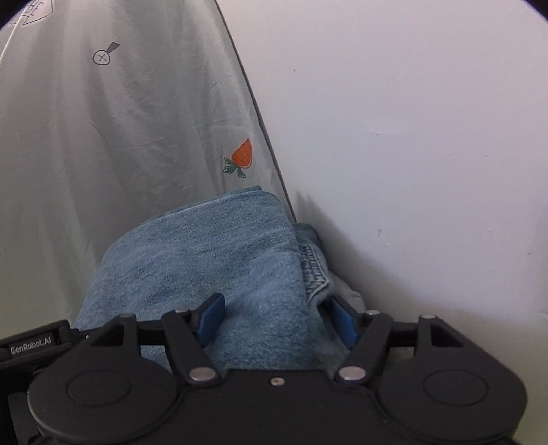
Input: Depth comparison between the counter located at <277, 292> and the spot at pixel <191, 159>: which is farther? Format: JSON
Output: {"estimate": null}
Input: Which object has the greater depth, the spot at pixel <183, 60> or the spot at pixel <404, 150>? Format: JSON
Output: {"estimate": "spot at pixel <183, 60>"}
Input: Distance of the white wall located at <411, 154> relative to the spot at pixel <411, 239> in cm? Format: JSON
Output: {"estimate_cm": 4.9}
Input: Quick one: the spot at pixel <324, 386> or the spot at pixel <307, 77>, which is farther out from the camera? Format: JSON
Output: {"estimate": "spot at pixel <307, 77>"}
